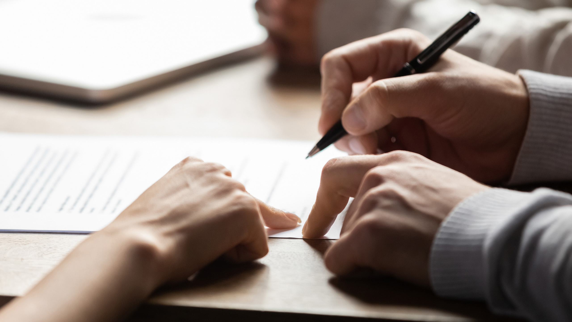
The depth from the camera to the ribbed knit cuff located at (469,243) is 37 cm.
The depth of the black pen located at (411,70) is 51 cm.
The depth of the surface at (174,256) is 39 cm.
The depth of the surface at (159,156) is 54 cm.
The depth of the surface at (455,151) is 53 cm.
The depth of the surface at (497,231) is 37 cm.
